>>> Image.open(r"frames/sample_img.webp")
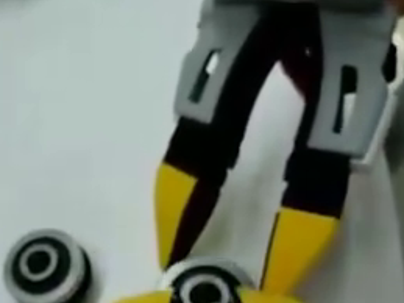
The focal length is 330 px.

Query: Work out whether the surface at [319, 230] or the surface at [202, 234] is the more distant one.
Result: The surface at [202, 234].
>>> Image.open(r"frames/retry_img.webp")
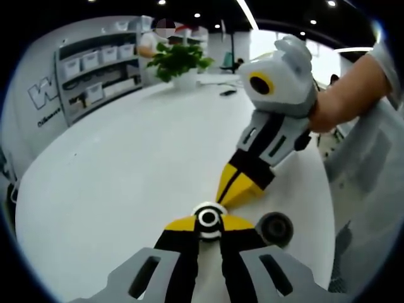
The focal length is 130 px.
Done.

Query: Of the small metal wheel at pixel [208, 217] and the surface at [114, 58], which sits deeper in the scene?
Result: The surface at [114, 58].
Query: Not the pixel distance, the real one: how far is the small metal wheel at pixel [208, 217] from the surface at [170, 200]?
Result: 6.0 cm.
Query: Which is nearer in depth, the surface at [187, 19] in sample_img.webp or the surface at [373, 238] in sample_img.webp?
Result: The surface at [373, 238] in sample_img.webp.
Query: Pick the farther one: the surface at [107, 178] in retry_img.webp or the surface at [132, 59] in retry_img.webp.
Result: The surface at [132, 59] in retry_img.webp.
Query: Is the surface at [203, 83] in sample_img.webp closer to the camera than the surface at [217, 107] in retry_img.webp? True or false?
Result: True.
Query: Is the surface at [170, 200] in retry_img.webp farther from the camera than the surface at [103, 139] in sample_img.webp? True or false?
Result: False.
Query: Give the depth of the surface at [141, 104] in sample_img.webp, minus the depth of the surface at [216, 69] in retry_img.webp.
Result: -330.6 cm.
